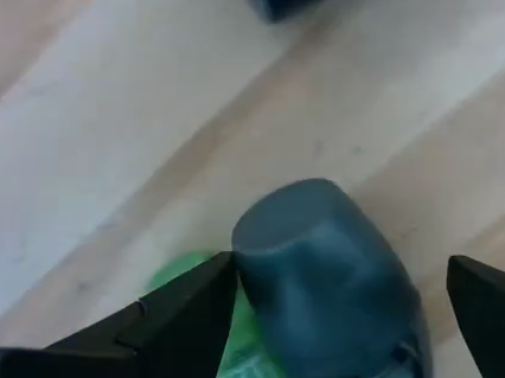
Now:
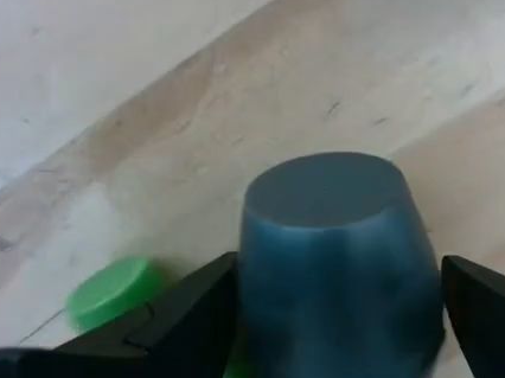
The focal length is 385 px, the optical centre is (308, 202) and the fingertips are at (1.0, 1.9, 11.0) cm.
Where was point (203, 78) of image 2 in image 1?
[213, 140]
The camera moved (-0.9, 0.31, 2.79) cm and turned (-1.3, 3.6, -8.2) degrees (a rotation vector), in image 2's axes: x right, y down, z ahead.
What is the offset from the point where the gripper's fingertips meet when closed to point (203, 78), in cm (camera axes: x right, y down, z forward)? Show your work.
Match in image 1: (213, 140)
Lens distortion: small
Corrected for the turn = (213, 140) rotated by (1.3, -3.6, 8.2) degrees = (197, 115)
Disparity in y = 115 - 78 = 37 px
Pixels from centre = 115 - 202 = -87 px
Depth = (focal length × move down - pixels from centre × move ahead) / disparity = (385 × 0.31 - (-87) × 2.79) / 37 = (119.35 - (-242.73)) / 37 = 362.08 / 37 = 9.8 cm
Right of the camera = (x - centre x) × depth / focal length = (203 - 308) × 9.8 / 385 = -2.7 cm
Down from the camera = (y - centre y) × depth / focal length = (78 - 202) × 9.8 / 385 = -3.2 cm
Offset = (right, down, depth) - fingertips = (-2.7, -3.2, 9.8) - (1.0, 1.9, 11.0) = (-3.7, -5.1, -1.2) cm
Between the fingers? no
